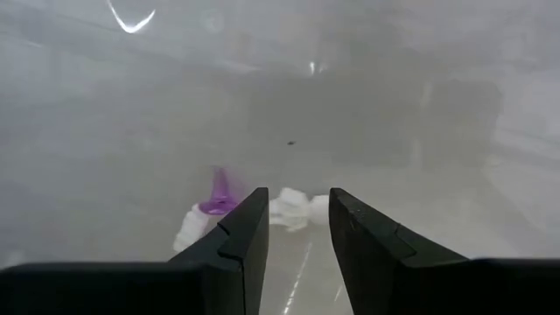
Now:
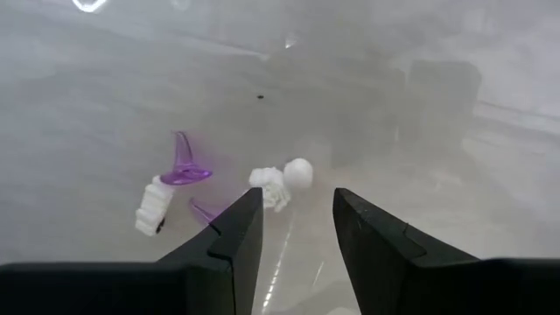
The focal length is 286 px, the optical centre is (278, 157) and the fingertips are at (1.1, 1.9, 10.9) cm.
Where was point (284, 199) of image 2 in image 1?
[303, 221]
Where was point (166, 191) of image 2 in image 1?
[203, 218]
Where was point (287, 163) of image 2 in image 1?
[316, 195]
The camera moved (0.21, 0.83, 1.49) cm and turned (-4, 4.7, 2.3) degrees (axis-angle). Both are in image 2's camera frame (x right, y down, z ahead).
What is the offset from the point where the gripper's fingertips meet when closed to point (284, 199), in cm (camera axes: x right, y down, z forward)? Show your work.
In image 1: (303, 221)
Lens distortion: small
Corrected for the turn = (303, 221) rotated by (4, -4.7, -2.3) degrees = (281, 200)
Shift in x = 281 - 284 = -3 px, too small to triangulate
Depth ≈ 13.2 cm
Right of the camera = (x - centre x) * depth / focal length = (284 - 278) * 13.2 / 286 = 0.3 cm
Down from the camera = (y - centre y) * depth / focal length = (199 - 157) * 13.2 / 286 = 1.9 cm
From the fingertips = (right, down, depth) - fingertips = (0.3, 1.9, 13.2) - (1.1, 1.9, 10.9) = (-0.8, 0.0, 2.3) cm
Between the fingers? no
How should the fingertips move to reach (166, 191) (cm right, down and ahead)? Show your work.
In image 1: (203, 218)
Lens distortion: small
Corrected for the turn = (203, 218) rotated by (4, -4.7, -2.3) degrees = (181, 202)
Shift in x = 181 - 166 = 15 px
Pixels from centre = 181 - 278 = -97 px
Depth = (focal length * move right - pixels from centre * move ahead) / shift = (286 * 0.21 - (-97) * 1.49) / 15 = (60.06 - (-144.53)) / 15 = 204.59 / 15 = 13.6 cm
Right of the camera = (x - centre x) * depth / focal length = (166 - 278) * 13.6 / 286 = -5.3 cm
Down from the camera = (y - centre y) * depth / focal length = (191 - 157) * 13.6 / 286 = 1.6 cm
From the fingertips = (right, down, depth) - fingertips = (-5.3, 1.6, 13.6) - (1.1, 1.9, 10.9) = (-6.4, -0.3, 2.7) cm
Between the fingers? no
